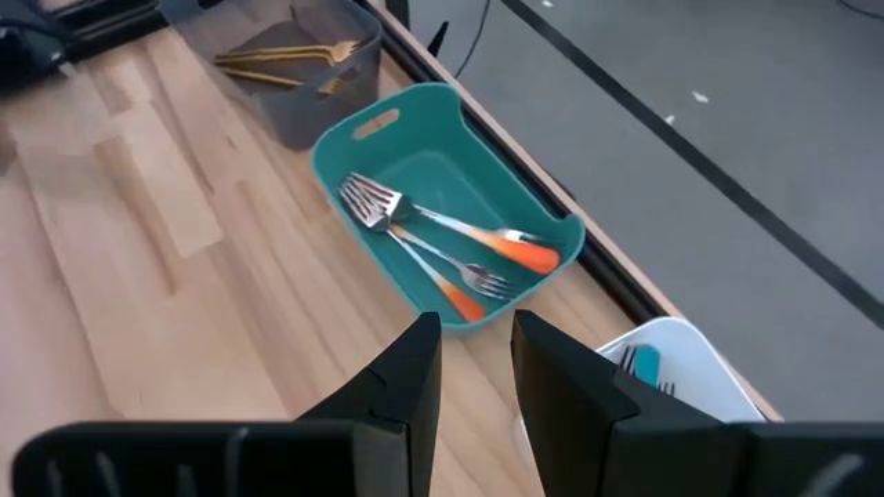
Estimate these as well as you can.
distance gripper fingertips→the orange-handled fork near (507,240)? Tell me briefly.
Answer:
Something like 26.9 cm.
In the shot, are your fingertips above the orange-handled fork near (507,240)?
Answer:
No.
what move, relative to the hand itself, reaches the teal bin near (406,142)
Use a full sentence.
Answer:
The teal bin is 4.1 cm to the left, 0.1 cm up and 34.4 cm forward.
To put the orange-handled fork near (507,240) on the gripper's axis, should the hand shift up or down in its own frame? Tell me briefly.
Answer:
Shift down.
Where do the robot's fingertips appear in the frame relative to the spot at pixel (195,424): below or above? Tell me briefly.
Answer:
In the frame, the robot's fingertips are above the spot at pixel (195,424).
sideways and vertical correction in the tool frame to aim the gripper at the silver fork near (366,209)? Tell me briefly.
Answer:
You'd move 7.7 cm to the left and 5.4 cm down.
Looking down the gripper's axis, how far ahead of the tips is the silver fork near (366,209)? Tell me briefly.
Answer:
30.4 cm.
